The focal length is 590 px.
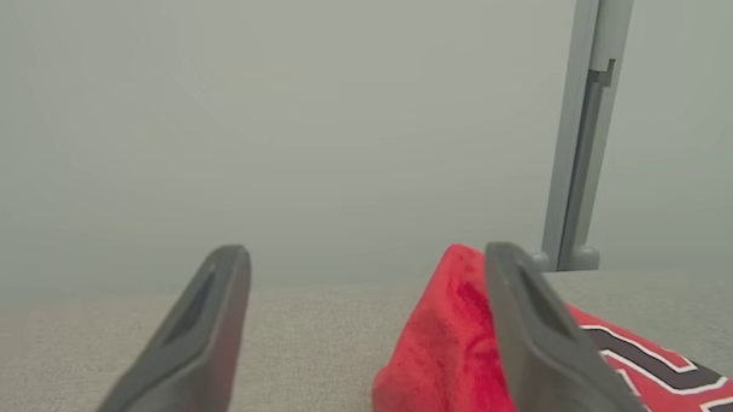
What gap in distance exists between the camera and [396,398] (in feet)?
1.021

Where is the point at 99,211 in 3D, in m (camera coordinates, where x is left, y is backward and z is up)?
(0.321, -0.715, -0.007)

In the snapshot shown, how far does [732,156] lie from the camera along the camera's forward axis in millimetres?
806

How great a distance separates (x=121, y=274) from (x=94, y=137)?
178 millimetres

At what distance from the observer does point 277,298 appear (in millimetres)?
485

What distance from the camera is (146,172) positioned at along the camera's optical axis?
2.318ft

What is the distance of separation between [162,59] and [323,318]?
38.2 cm

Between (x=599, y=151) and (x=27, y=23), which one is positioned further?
(x=599, y=151)

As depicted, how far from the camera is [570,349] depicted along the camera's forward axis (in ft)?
0.260

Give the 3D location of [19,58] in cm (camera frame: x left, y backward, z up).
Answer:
(37.2, -63.9, 15.9)

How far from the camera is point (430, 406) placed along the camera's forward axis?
298 mm

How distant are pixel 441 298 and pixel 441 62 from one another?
44.6cm

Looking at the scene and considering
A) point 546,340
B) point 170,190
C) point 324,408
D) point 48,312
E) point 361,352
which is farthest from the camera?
point 170,190

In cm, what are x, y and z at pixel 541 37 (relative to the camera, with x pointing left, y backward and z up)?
(-21.1, -71.0, 20.2)

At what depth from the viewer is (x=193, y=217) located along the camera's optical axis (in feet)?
2.410

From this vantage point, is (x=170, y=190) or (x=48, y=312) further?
(x=170, y=190)

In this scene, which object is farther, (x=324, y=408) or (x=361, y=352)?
(x=361, y=352)

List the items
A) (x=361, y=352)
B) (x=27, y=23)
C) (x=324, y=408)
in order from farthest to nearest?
1. (x=27, y=23)
2. (x=361, y=352)
3. (x=324, y=408)

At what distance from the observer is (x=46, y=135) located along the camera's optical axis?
2.207 feet

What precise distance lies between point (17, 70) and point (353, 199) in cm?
40.3

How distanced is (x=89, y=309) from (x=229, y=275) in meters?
0.435

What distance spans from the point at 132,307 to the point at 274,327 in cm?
12.9

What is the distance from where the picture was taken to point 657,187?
0.814 m
